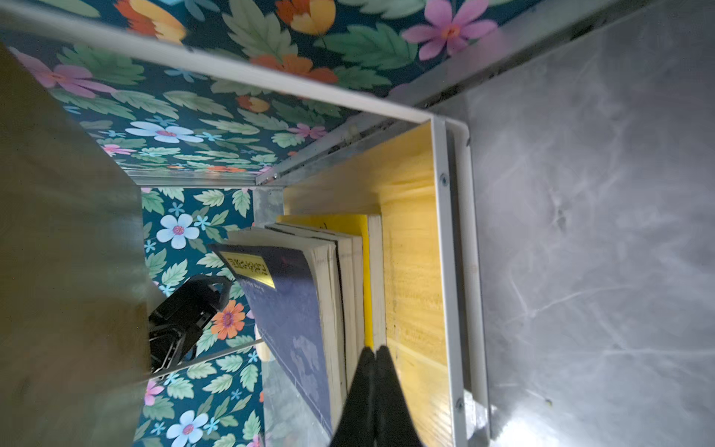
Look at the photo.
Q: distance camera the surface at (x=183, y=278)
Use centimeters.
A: 68.2 centimeters.
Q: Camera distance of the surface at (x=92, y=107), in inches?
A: 11.1 inches.
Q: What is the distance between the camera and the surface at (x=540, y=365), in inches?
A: 5.7 inches.
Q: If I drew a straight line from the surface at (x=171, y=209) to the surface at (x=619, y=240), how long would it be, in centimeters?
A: 86.3 centimeters.
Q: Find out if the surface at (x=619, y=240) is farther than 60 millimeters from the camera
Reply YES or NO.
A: YES.
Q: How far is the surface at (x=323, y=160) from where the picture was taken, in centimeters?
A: 37.8 centimeters.
